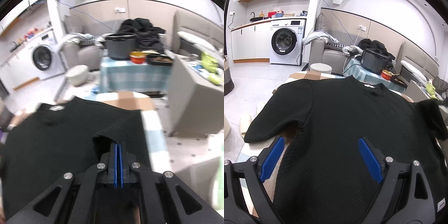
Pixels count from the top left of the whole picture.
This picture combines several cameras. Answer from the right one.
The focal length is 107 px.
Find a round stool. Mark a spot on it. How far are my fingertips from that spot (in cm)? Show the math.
Where the fingertips would meet: pixel (320, 137), depth ≈ 13.1 cm
Round stool: pixel (321, 69), depth ≈ 133.5 cm
Forward = object depth − fingertip depth = 133.5 − 13.1 = 120.4 cm
Right of the fingertips ≈ 0.7 cm
Down from the fingertips ≈ -55.6 cm
Straight-line distance = √(forward² + right² + down²) = √(120.4² + 0.7² + (-55.6)²) = 132.6 cm
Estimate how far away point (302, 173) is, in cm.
13.8
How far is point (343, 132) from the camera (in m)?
0.21
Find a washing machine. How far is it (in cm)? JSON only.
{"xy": [286, 44], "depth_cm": 164.5}
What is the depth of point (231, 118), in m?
0.80
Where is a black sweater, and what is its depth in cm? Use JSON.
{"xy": [350, 112], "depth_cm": 25.8}
